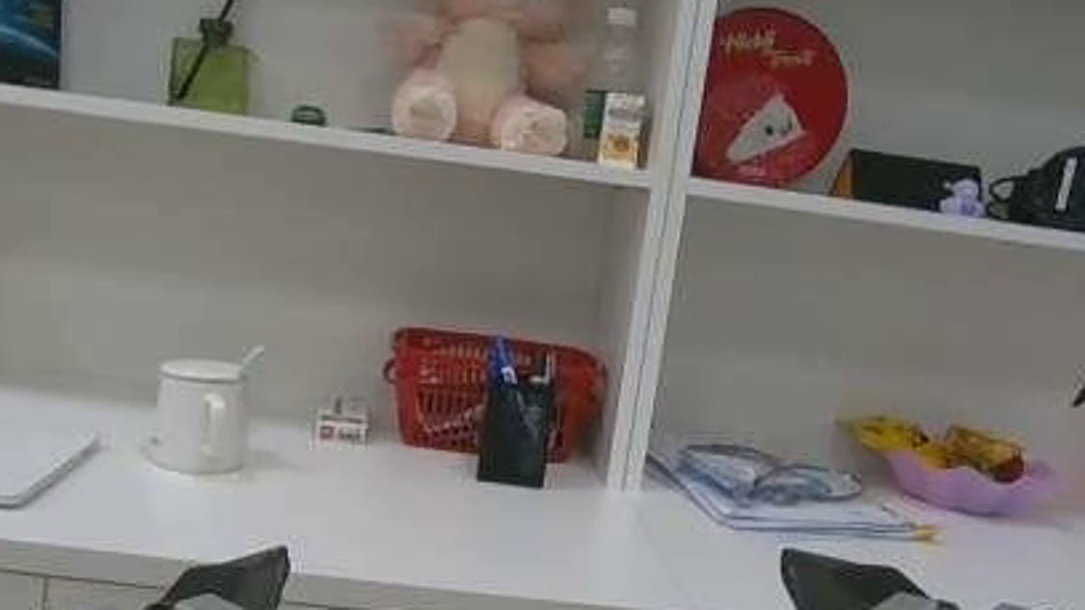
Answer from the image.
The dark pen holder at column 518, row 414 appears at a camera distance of 110 cm.
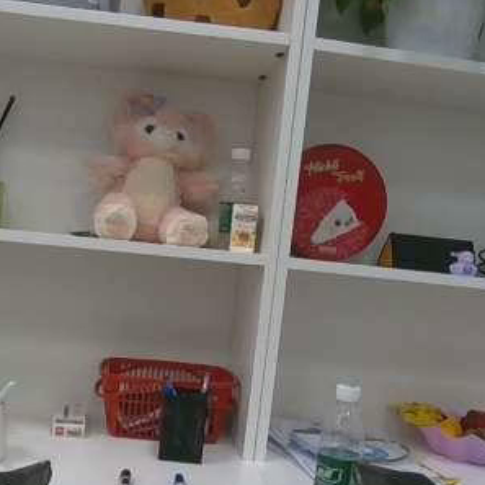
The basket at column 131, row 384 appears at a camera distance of 111 cm.
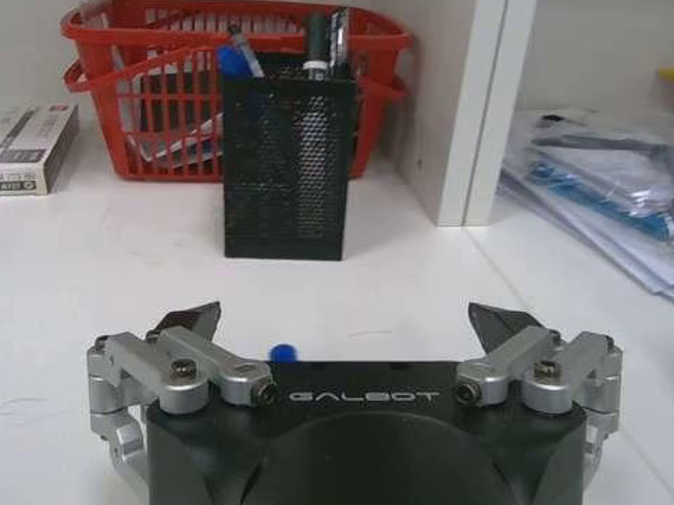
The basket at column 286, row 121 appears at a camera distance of 29 cm.
